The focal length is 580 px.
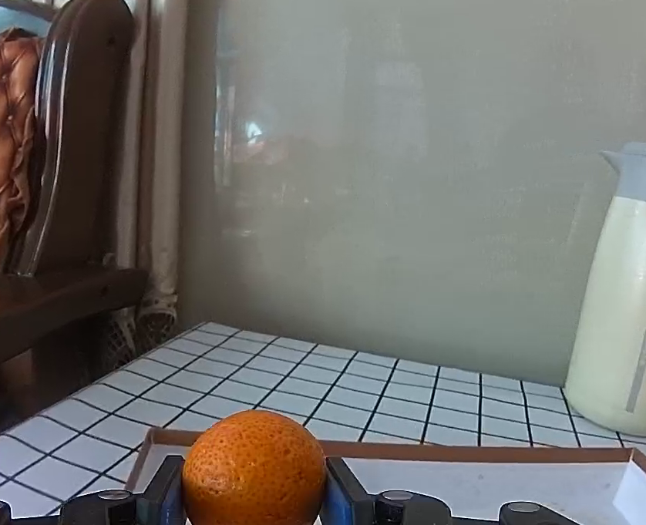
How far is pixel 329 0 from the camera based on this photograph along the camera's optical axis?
0.672m

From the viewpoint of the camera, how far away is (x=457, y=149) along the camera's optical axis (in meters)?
0.658

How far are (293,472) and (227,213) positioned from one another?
63.9cm

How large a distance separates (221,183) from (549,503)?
55.1cm

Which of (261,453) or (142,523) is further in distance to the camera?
(261,453)

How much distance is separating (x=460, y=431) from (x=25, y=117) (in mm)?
561

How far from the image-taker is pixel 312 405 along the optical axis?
1.660 feet

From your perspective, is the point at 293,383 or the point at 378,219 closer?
the point at 293,383

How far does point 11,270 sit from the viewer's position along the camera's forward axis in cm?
56.6

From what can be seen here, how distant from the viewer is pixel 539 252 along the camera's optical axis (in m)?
0.644

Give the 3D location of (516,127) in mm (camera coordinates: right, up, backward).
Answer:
(226, 160, -636)

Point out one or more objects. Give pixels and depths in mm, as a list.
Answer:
- shallow white tray [634, 497]: 342 mm
- desk [333, 381]: 564 mm
- dimpled orange [254, 482]: 119 mm

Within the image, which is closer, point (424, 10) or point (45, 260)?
point (45, 260)

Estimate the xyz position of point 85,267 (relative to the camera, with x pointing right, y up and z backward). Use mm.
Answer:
(-272, -1, -626)

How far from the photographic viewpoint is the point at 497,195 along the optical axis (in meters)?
0.651

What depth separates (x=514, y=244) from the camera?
0.651 m

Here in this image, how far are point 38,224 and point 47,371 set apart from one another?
161mm

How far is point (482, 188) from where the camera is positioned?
65.4cm
